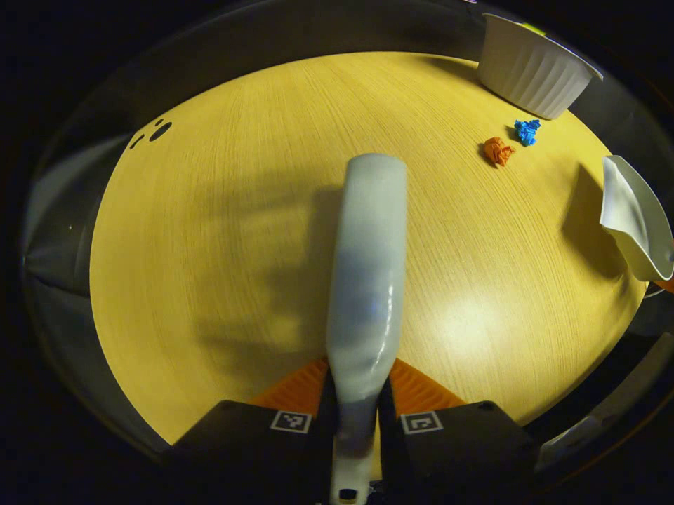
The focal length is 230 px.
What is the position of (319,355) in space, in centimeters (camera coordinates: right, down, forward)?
(-1.4, 8.6, 14.9)

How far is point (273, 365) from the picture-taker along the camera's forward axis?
15.0 cm

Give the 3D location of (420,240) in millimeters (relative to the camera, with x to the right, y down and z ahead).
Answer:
(65, -10, 165)

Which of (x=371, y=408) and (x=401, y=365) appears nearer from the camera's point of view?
(x=371, y=408)

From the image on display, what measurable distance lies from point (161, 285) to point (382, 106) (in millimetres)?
323

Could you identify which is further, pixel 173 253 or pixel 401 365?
pixel 173 253

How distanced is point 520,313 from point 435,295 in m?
0.09

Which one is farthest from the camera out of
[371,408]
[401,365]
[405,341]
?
[405,341]

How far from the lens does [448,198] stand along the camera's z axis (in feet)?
0.56

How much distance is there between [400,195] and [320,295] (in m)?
0.10

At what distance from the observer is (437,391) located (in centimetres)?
8.2

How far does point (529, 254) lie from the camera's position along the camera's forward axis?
14.9 cm

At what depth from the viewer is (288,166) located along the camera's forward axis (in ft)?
0.63

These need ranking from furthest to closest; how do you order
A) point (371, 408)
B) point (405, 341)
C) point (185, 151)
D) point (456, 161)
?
1. point (185, 151)
2. point (456, 161)
3. point (405, 341)
4. point (371, 408)

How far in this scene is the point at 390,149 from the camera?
0.19m

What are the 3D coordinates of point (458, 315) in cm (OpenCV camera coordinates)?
(9.2, 5.5, 14.7)

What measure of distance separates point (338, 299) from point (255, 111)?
11.19 inches

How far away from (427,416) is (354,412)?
43mm

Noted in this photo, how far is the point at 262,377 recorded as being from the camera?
14.8 centimetres

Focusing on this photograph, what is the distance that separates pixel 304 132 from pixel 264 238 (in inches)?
5.23

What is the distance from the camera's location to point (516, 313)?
0.14m

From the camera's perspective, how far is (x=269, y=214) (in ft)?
0.59
